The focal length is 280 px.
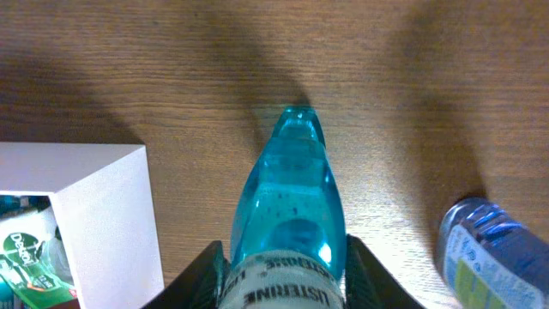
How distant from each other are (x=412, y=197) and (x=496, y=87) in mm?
98

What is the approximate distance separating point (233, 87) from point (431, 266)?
226 millimetres

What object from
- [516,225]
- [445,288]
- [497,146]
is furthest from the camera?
[445,288]

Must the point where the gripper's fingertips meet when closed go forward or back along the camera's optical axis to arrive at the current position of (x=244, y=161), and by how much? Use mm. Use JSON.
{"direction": "forward", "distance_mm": 125}

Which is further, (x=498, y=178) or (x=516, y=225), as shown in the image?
(x=498, y=178)

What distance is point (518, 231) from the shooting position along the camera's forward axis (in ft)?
0.594

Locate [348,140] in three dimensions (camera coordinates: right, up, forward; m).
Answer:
(0.058, 0.010, 0.211)

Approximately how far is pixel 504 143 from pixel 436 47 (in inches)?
3.61

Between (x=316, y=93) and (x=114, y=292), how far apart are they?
0.188 metres

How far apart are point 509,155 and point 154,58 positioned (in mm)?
274

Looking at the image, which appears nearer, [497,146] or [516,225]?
[516,225]

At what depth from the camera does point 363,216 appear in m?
0.229

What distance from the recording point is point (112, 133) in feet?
0.713

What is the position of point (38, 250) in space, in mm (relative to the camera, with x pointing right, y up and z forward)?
(-176, -73, 207)

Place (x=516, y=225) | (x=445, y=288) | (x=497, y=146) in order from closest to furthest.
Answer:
(x=516, y=225), (x=497, y=146), (x=445, y=288)

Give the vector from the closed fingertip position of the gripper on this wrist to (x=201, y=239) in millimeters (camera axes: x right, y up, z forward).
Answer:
(-61, -40, 147)

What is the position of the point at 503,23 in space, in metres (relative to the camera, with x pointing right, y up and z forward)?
(0.155, 0.087, 0.185)

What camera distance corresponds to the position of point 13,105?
21.4 centimetres

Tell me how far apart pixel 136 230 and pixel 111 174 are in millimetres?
52

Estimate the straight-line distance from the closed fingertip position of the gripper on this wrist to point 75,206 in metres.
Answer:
0.112

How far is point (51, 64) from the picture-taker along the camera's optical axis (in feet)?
0.669

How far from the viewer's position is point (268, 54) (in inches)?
7.72

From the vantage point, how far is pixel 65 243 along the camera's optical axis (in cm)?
13.8

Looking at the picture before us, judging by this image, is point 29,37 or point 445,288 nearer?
point 29,37

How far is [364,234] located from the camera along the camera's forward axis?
0.234 metres

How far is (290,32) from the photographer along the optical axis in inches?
7.54

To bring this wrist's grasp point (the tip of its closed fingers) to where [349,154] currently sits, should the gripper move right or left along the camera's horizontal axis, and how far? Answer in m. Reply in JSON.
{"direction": "right", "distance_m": 0.060}
